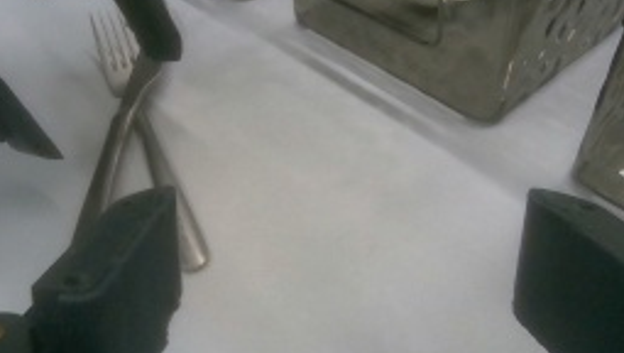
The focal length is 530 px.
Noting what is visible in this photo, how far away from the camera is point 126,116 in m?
0.278

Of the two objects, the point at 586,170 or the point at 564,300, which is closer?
the point at 564,300

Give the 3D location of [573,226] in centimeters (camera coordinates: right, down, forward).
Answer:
(4.2, 0.8, 8.6)

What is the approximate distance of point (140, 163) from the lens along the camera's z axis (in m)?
0.263

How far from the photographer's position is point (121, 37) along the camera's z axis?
34.4 centimetres

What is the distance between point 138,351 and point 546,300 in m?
0.069

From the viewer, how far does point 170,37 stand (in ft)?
0.844

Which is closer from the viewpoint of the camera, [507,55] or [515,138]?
[507,55]

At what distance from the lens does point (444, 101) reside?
0.273 m

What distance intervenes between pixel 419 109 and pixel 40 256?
194 millimetres

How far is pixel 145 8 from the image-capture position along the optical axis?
246mm

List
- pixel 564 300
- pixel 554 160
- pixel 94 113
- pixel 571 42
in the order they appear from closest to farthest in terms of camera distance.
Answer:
pixel 564 300, pixel 554 160, pixel 571 42, pixel 94 113

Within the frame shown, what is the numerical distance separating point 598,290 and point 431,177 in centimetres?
16.4

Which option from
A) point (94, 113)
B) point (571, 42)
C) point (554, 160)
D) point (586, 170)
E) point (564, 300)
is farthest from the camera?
point (94, 113)

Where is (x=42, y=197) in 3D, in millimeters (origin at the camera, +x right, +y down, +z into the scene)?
(-129, 10, 251)

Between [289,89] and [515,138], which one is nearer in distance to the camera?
[515,138]

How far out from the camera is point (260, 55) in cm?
32.0

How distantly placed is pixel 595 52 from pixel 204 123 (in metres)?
0.219

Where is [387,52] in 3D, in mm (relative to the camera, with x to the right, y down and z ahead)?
(40, -66, 286)

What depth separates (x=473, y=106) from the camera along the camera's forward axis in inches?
10.25

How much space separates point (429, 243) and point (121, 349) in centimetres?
16.4

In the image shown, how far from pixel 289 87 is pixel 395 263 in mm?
127

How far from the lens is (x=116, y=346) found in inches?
2.76
